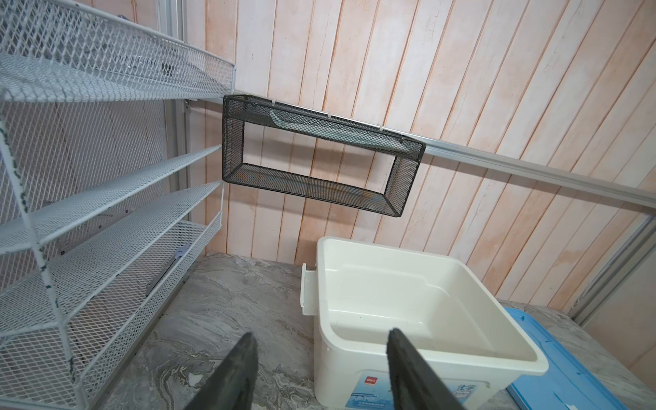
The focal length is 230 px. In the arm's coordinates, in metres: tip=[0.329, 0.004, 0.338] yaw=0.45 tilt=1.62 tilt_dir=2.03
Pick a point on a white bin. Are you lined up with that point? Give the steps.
White bin: pixel (341, 369)
Going straight down, the gripper lands: below the picture
Offset right in the picture ≈ 0.069 m
Offset up in the picture ≈ 0.136 m
Picture right, in the arm's axes = (cos(yaw), sin(yaw)) = (cos(0.45), sin(0.45)) = (0.900, 0.435)
Picture up, in the arm's axes = (-sin(yaw), cos(yaw)) = (-0.435, 0.900)
Move = offset right × picture right + offset up × picture up = 0.069 × (0.900, 0.435) + 0.136 × (-0.435, 0.900) = (0.003, 0.152) m
Target = tip + move = (0.329, 0.004) + (0.003, 0.152) = (0.332, 0.156) m
Distance to move = √(0.003² + 0.152²) = 0.152 m
Lined up (within 0.02 m)? 0.152 ≥ 0.02, so no
